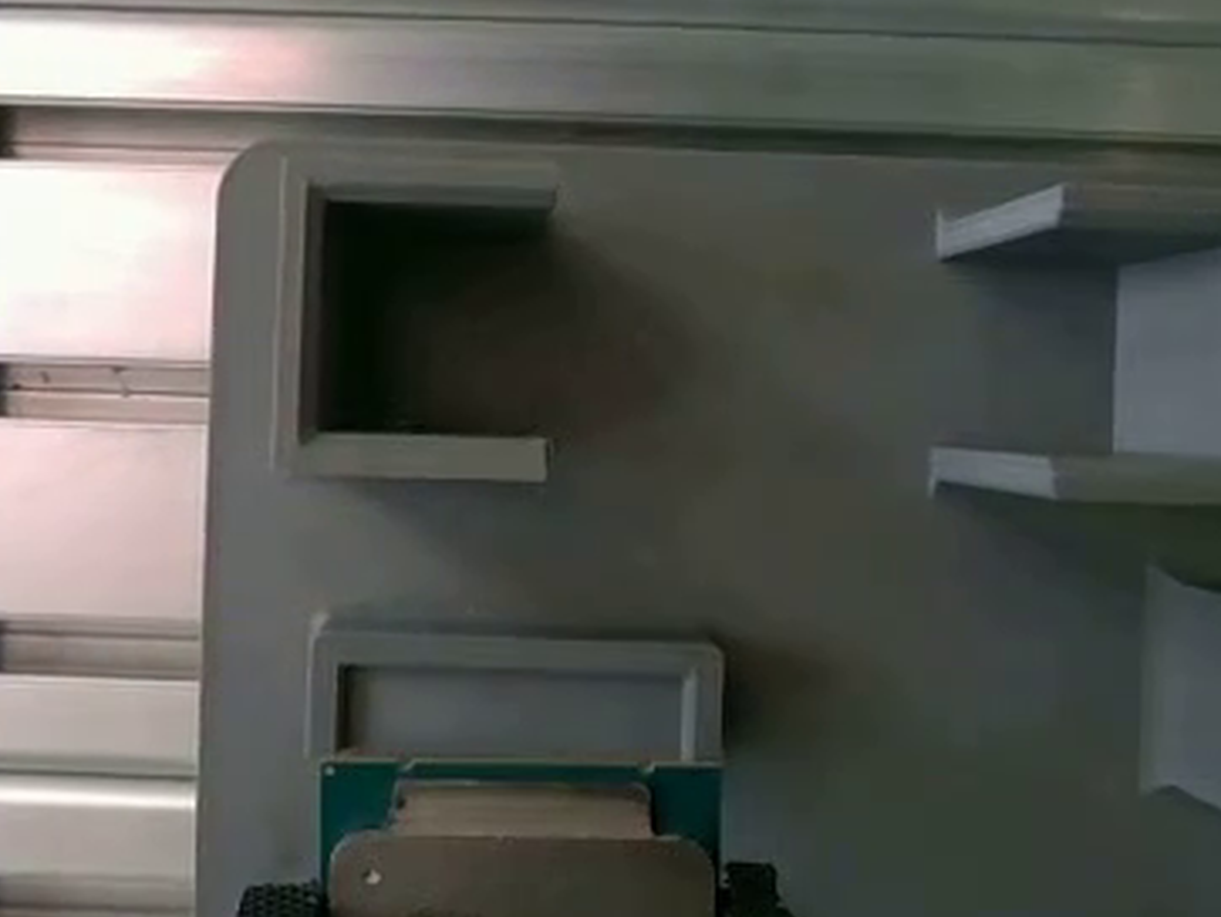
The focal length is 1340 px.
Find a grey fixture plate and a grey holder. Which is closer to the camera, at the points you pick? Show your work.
Grey fixture plate: pixel (733, 335), depth ~ 19.9 cm
Grey holder: pixel (1215, 271), depth ~ 17.4 cm
Depths: 17.4 < 19.9
Closer: grey holder
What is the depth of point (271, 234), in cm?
20.0
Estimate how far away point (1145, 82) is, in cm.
20.6
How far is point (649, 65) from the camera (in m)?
0.206
